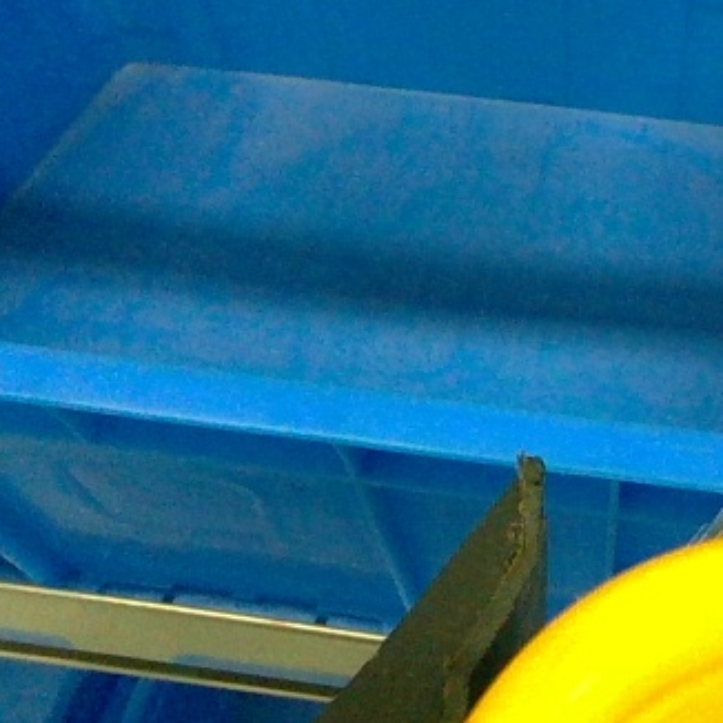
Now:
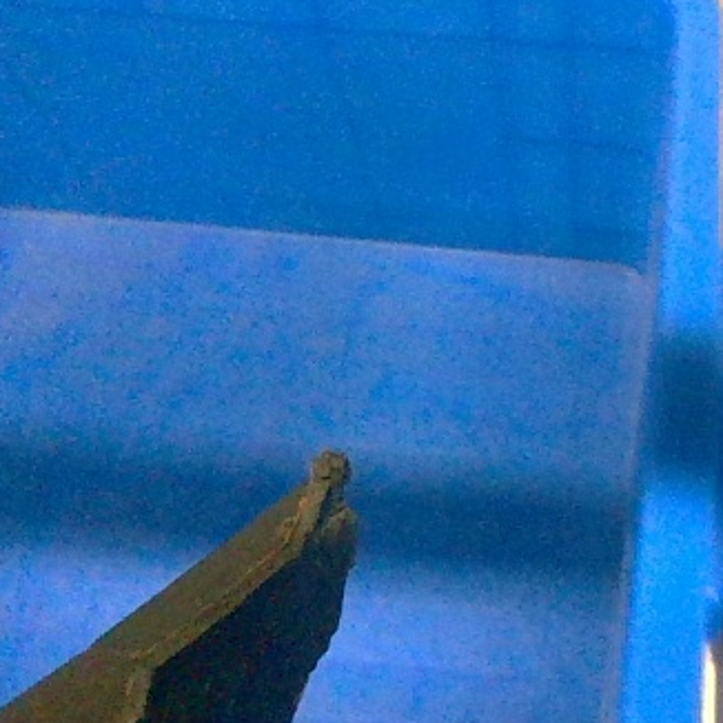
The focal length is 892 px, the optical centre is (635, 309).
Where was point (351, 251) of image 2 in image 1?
[538, 114]
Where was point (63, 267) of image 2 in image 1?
[300, 116]
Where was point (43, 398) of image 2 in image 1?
[294, 207]
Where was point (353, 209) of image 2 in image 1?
[547, 74]
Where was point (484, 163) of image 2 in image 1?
[668, 27]
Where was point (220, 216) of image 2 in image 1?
[431, 80]
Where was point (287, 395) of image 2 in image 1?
[495, 213]
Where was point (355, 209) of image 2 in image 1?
[549, 74]
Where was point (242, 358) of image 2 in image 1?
[455, 186]
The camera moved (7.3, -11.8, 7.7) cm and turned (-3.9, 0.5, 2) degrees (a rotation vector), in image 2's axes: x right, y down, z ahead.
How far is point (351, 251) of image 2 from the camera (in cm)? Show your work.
Match in image 1: (538, 114)
Lens distortion: small
Without the rotation = (538, 114) rotated by (3.9, -0.5, -2) degrees = (520, 53)
Shift in y = 53 - 251 = -198 px
Pixels from centre = 53 - 309 = -256 px
Depth = (focal length * move down - pixels from centre * move ahead) / shift = (892 * (-11.8) - (-256) * 7.7) / (-198) = (-10525.6 - (-1971.2)) / (-198) = -8554.4 / (-198) = 43.2 cm
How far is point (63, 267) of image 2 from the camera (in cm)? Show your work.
Match in image 1: (300, 116)
Lens distortion: small
Without the rotation = (300, 116) rotated by (3.9, -0.5, -2) degrees = (278, 63)
Shift in x = 278 - 63 = 215 px
Pixels from centre = 278 - 635 = -357 px
Depth = (focal length * move right - pixels from centre * move ahead) / shift = (892 * 7.3 - (-357) * 7.7) / 215 = (6511.6 - (-2748.9)) / 215 = 9260.5 / 215 = 43.1 cm
